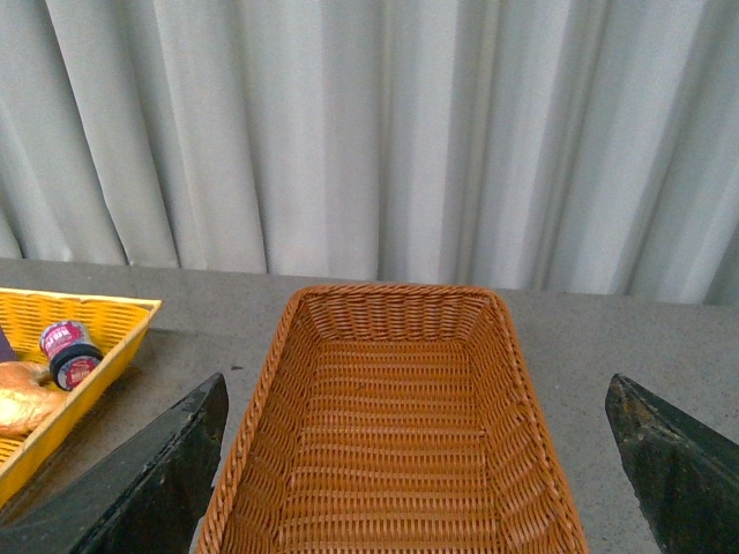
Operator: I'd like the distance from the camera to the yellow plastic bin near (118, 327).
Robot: about 53.1cm
